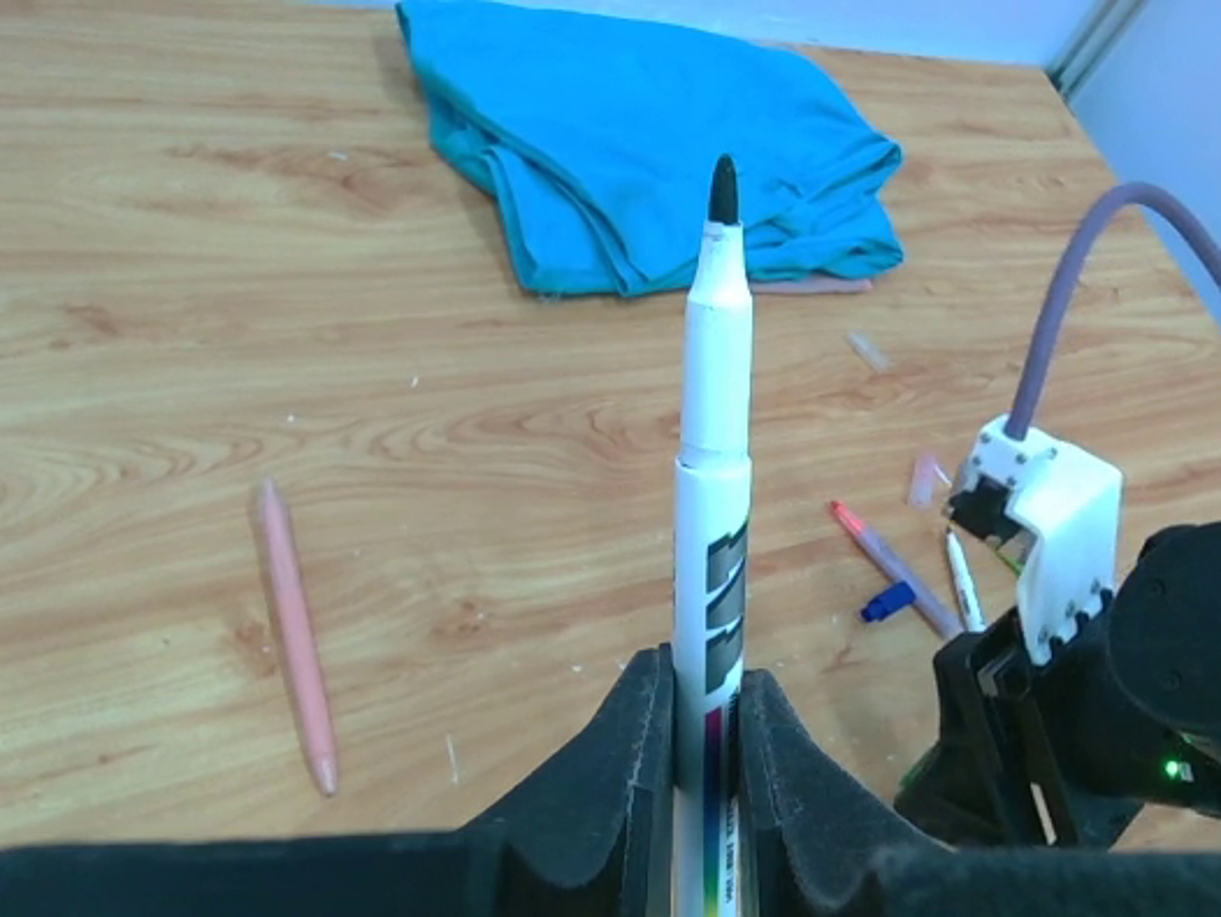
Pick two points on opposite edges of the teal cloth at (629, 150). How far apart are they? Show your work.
Actual size ~ 31.0 cm
Endpoints: (433, 145), (900, 158)
Size in pixels = sqrt((900 - 433)**2 + (158 - 145)**2) = 467 px
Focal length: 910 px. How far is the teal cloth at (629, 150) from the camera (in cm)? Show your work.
Distance from the camera = focal length * actual size / size in pixels = 910 * 31.0 / 467 = 60.4 cm
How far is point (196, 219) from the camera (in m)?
0.47
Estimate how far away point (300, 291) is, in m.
0.47
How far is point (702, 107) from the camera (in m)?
0.61
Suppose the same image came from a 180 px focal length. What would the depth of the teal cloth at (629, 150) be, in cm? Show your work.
Distance from the camera = focal length * actual size / size in pixels = 180 * 31.0 / 467 = 11.9 cm
